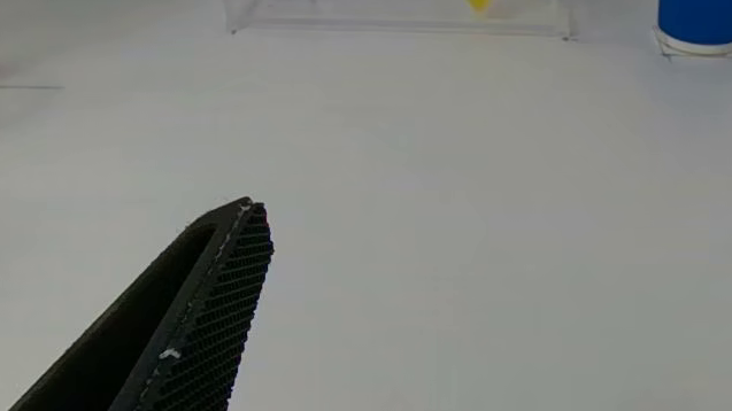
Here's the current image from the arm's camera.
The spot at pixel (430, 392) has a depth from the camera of 26.7 cm.
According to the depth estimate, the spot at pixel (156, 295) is 10.5 cm from the camera.
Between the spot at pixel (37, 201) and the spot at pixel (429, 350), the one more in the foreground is the spot at pixel (429, 350).
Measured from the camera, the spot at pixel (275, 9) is 55.3 cm away.
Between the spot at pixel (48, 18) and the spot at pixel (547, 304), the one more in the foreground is the spot at pixel (547, 304).
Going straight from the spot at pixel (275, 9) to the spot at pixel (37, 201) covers 23.4 cm.
